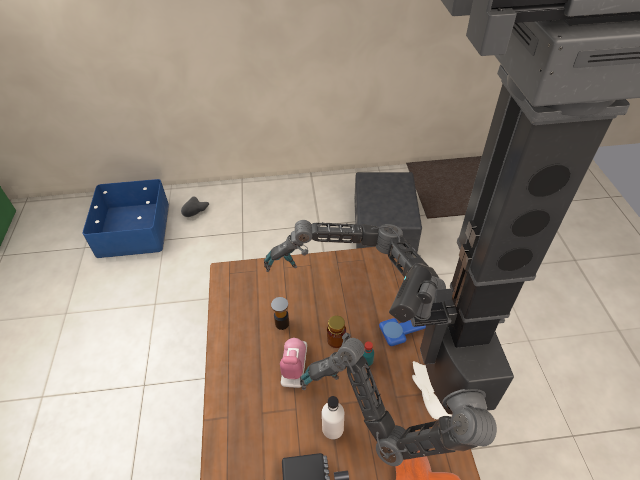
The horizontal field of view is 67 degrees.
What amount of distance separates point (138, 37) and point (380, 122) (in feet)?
6.20

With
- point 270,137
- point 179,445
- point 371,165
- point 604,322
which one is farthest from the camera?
point 371,165

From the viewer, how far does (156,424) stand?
2.76 m

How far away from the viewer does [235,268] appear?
8.257 feet

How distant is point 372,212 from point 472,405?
2178mm

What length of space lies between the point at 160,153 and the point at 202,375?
1892 mm

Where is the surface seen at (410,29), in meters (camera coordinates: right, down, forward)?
(0.636, -1.479, 3.407)

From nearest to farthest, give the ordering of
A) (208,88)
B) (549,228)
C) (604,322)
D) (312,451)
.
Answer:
(549,228) < (312,451) < (604,322) < (208,88)

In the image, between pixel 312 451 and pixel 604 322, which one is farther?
pixel 604 322

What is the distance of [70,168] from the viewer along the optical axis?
12.875 feet

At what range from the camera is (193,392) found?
2886 mm

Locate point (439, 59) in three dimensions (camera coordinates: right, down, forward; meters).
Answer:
(0.887, -1.340, 3.600)

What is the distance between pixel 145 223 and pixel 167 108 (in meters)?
0.91

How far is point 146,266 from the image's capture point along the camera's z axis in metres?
3.55

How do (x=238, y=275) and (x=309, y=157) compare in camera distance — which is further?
(x=309, y=157)

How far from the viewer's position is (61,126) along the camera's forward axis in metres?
3.64

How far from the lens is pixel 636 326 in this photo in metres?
3.14

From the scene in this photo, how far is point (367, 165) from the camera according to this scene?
13.983 ft

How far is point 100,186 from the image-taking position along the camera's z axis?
12.473ft

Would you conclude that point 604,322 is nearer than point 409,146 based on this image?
Yes

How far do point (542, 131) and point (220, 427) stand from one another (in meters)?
1.65

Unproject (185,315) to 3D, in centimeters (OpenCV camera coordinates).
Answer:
(-90.4, 50.7, 325.7)

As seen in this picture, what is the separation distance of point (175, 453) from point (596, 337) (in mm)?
2645
